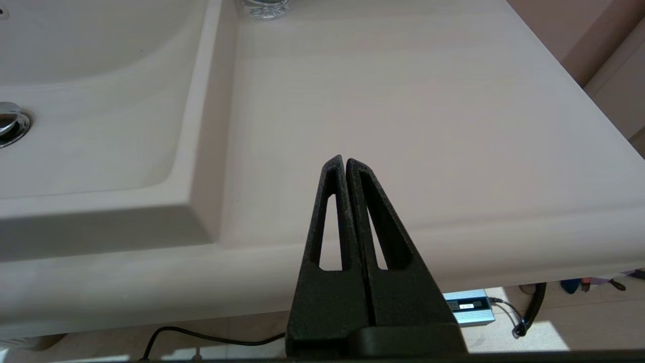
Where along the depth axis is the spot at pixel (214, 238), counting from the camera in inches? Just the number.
9.3

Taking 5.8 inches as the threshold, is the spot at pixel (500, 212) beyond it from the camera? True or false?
true

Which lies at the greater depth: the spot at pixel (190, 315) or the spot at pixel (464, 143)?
spot at pixel (464, 143)

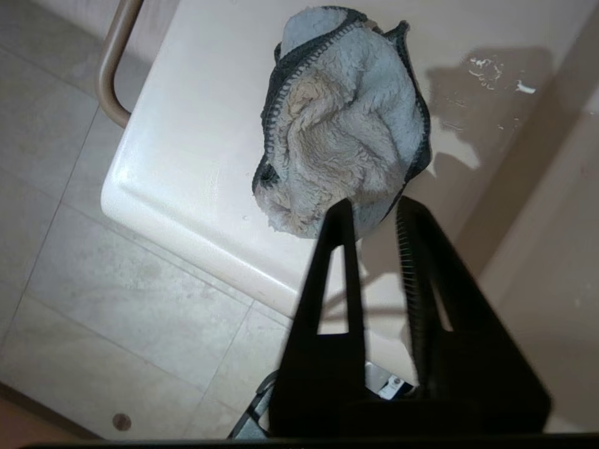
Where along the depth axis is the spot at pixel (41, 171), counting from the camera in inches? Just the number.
43.4

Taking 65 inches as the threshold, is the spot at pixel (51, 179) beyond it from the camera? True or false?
false

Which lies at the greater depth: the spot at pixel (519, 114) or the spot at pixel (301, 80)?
spot at pixel (519, 114)

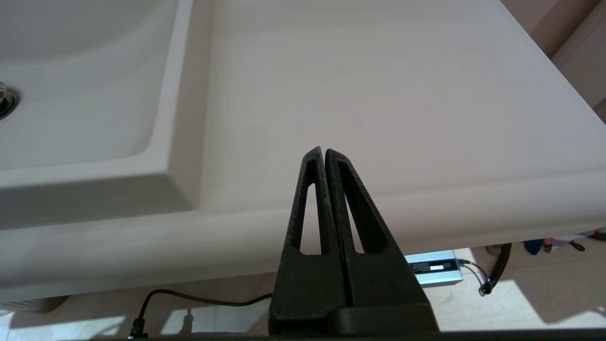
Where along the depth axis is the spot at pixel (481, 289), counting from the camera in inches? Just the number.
36.2

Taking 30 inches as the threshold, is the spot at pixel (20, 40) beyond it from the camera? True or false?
false

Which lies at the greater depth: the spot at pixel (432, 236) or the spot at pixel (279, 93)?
spot at pixel (279, 93)

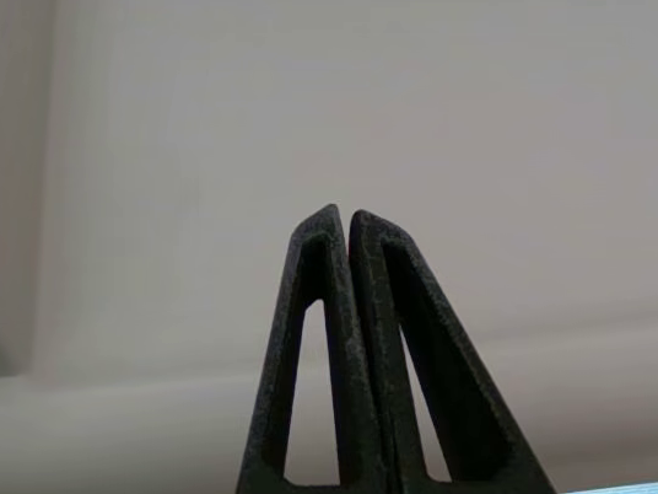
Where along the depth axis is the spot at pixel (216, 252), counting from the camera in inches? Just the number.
10.3

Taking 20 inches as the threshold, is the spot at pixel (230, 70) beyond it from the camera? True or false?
false

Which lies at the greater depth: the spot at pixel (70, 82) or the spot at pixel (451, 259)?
spot at pixel (70, 82)

